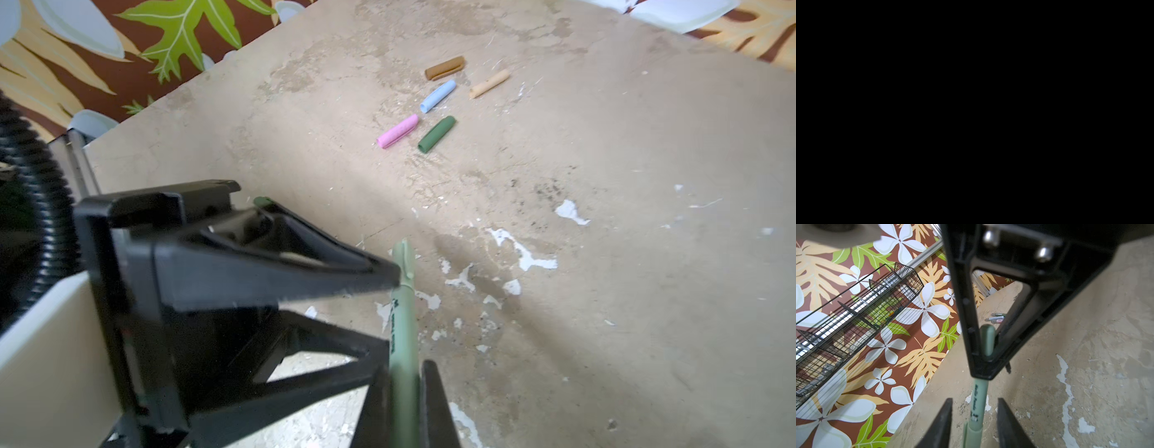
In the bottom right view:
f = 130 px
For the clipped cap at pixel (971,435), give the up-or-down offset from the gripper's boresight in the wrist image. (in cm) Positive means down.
1.7
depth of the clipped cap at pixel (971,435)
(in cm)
9.3
